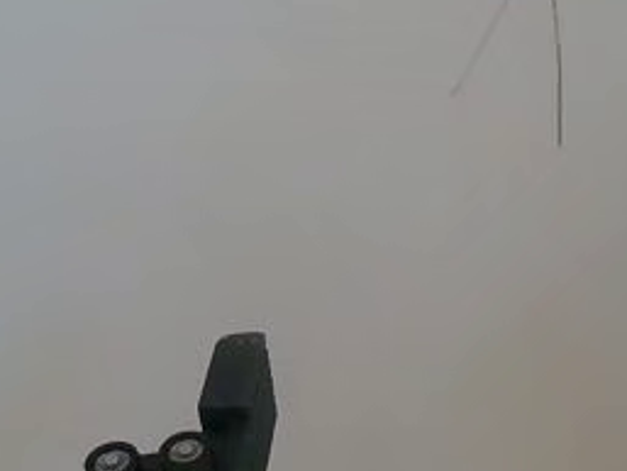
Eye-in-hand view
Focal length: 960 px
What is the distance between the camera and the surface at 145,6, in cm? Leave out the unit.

40.5

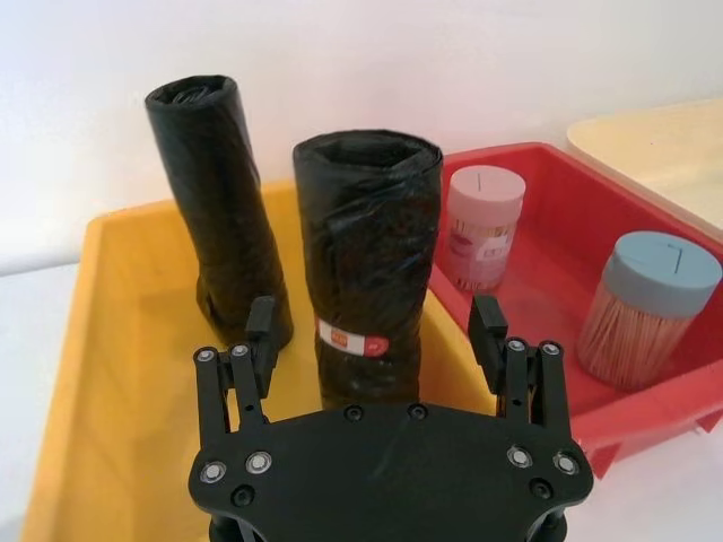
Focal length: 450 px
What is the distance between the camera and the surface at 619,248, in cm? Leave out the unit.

24.5

